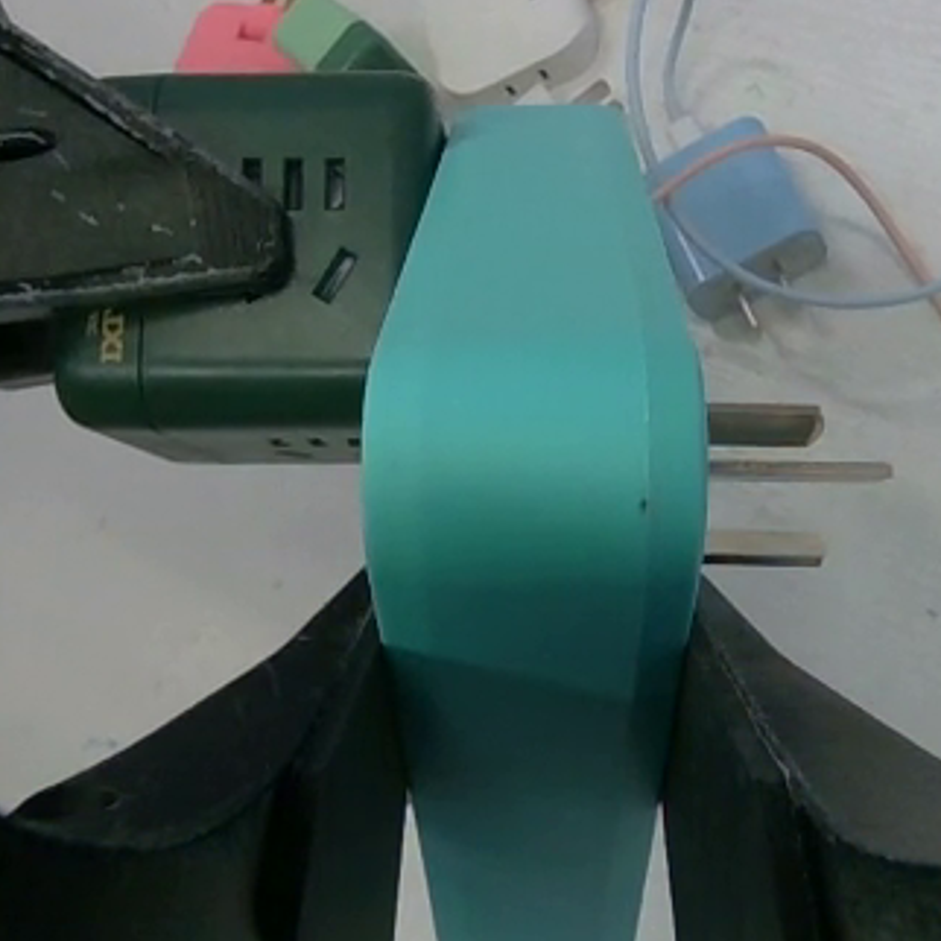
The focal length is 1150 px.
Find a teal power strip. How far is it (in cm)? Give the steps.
Position in the image: (533, 433)
Edge pixels: (366, 547), (702, 547)
Apparent size = 702 - 366 = 336 px
True size ≈ 3.1 cm
Distance = focal length * true size / apparent size = 1150 * 3.1 / 336 = 10.6 cm
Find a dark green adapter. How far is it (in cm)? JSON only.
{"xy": [188, 381], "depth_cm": 16.9}
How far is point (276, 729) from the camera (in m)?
0.090
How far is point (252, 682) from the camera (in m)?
0.102
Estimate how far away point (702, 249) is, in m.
0.324
